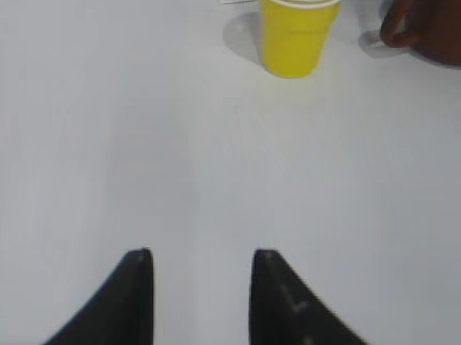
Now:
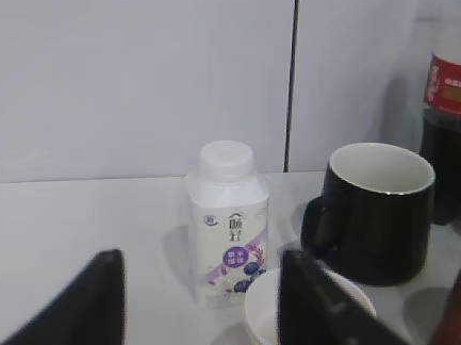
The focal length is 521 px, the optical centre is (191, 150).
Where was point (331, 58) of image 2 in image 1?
out of view
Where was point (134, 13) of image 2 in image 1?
out of view
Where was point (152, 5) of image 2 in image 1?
out of view
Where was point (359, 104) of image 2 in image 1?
out of view
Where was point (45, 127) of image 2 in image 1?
out of view
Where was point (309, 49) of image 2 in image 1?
out of view
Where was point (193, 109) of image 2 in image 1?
out of view
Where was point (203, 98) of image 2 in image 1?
out of view
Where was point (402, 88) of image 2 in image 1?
out of view
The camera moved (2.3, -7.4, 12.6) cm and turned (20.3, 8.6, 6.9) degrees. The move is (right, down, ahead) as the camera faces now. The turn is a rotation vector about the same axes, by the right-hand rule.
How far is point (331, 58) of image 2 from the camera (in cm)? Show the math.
Same point in image 1: out of view, so can't triangulate
Depth by eye ≈ 57.8 cm
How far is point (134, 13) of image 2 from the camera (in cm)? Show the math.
Same point in image 1: out of view, so can't triangulate
Depth by eye ≈ 54.7 cm
